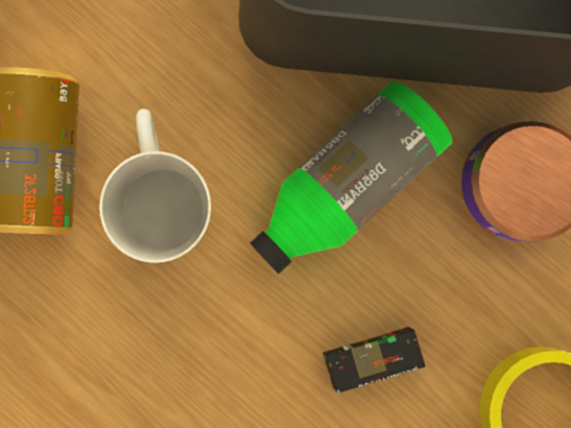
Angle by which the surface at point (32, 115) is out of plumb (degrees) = 69
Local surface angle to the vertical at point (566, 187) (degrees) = 90
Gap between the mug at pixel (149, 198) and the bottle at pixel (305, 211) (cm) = 3
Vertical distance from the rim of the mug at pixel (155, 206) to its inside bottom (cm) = 9
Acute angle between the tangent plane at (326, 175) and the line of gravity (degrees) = 62
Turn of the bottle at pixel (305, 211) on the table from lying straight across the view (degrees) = 43
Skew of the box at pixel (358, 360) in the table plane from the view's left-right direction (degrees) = 17
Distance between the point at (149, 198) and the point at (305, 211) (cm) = 12
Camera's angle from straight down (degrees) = 5
